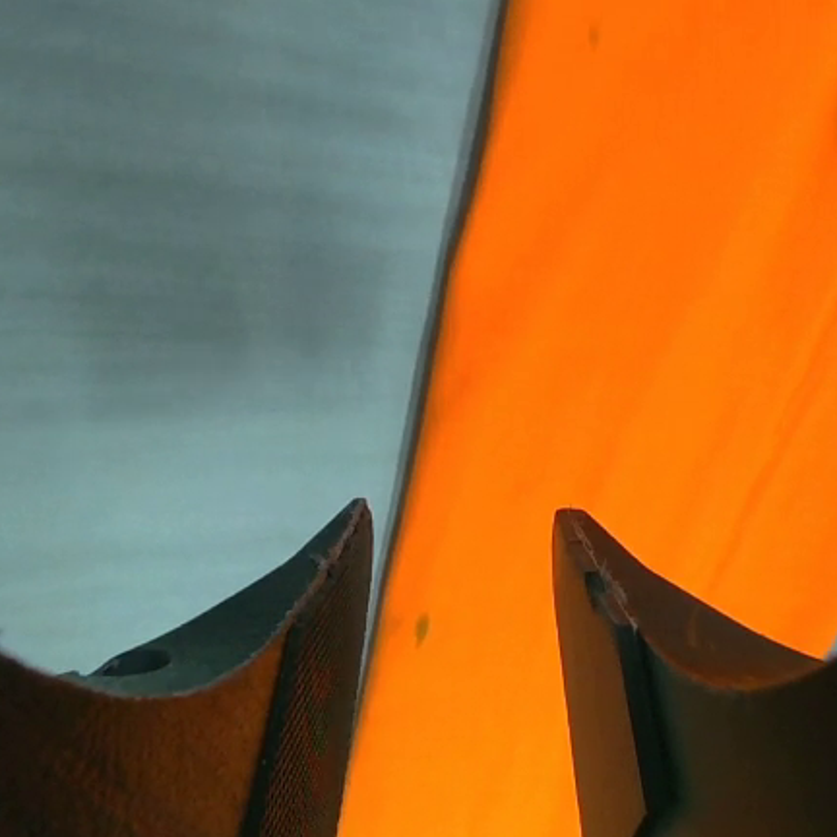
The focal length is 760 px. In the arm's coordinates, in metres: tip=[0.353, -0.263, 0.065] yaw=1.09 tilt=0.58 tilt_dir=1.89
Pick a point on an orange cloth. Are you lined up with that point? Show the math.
Orange cloth: at (777, 185)
Going straight down, the gripper lands at: (383, 411)
Error right in the picture ~ 0.112 m
Error up in the picture ~ 0.048 m
Picture right, in the arm's axes = (cos(yaw), sin(yaw)) = (cos(1.09), sin(1.09)) = (0.462, 0.887)
Picture up, in the arm's axes = (-sin(yaw), cos(yaw)) = (-0.887, 0.462)
Move = error right * picture right + error up * picture up = 0.112 * (0.462, 0.887) + 0.048 * (-0.887, 0.462) = (0.009, 0.122) m
Goal = tip + move = (0.353, -0.263) + (0.009, 0.122) = (0.362, -0.141) m
Distance to move = sqrt(0.009**2 + 0.122**2) = 0.122 m
Lined up (within 0.02 m)? 0.122 >= 0.02, so no
